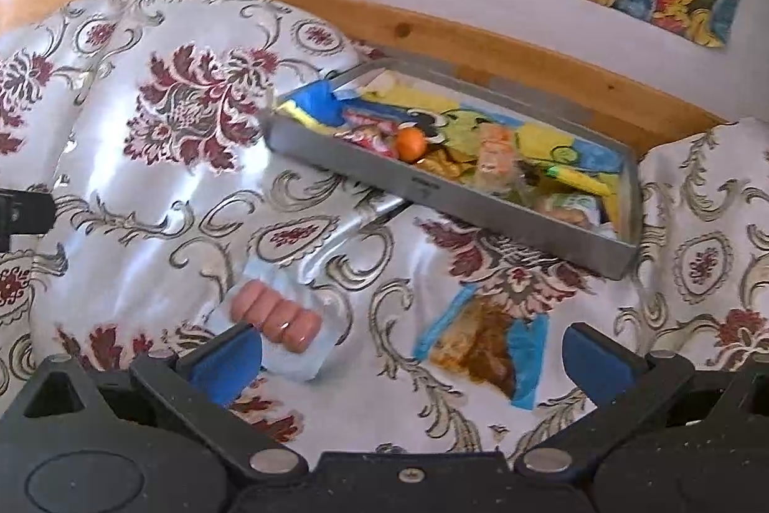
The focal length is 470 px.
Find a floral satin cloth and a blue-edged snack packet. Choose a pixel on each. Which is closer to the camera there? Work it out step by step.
Floral satin cloth: pixel (124, 104), depth: about 37.5 cm
Blue-edged snack packet: pixel (477, 340), depth: about 31.9 cm
Depths: 31.9 < 37.5
Closer to the camera: blue-edged snack packet
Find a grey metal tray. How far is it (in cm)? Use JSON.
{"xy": [605, 256], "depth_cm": 36.0}
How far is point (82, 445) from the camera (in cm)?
4.9
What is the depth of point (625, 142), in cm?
56.8
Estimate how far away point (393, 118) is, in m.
0.537
